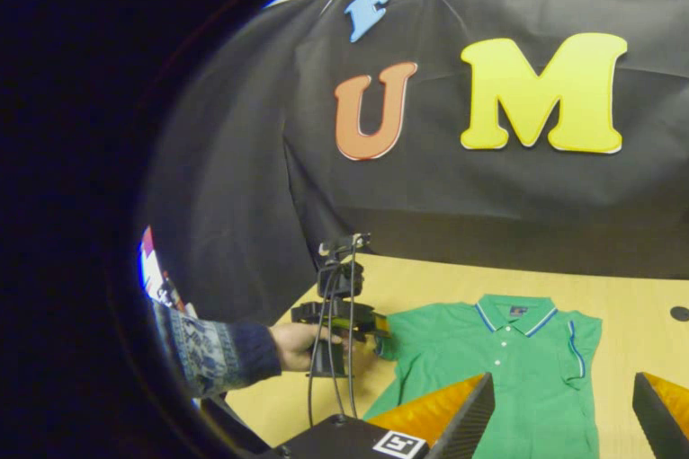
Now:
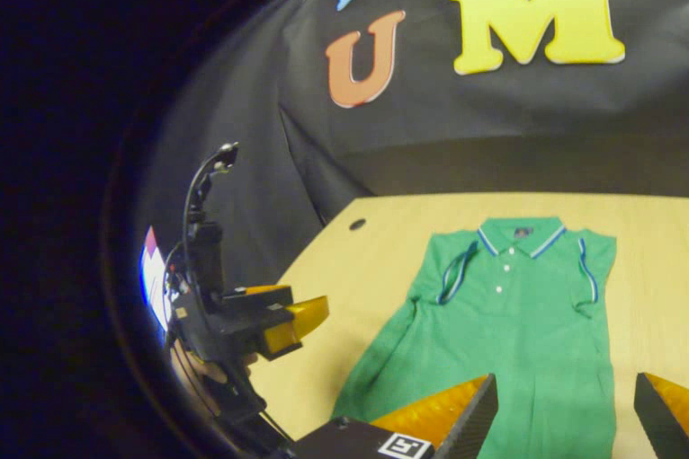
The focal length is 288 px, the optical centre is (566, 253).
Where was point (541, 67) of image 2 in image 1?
[543, 152]
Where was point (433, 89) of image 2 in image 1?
[438, 157]
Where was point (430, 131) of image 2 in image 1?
[433, 203]
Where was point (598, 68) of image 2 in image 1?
[596, 158]
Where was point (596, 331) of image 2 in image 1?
[584, 401]
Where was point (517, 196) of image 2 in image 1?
[511, 271]
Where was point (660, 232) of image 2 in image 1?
[641, 312]
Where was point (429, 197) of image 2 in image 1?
[426, 262]
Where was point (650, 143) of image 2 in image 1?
[637, 230]
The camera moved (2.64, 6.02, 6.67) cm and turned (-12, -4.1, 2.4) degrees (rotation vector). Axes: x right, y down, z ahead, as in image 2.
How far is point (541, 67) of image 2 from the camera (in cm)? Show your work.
Same point in image 1: (543, 152)
Lens distortion: too large to triangulate
Estimated depth ≈ 44.1 cm
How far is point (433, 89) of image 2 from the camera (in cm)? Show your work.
Same point in image 1: (438, 157)
Lens distortion: too large to triangulate
Estimated depth ≈ 48.3 cm
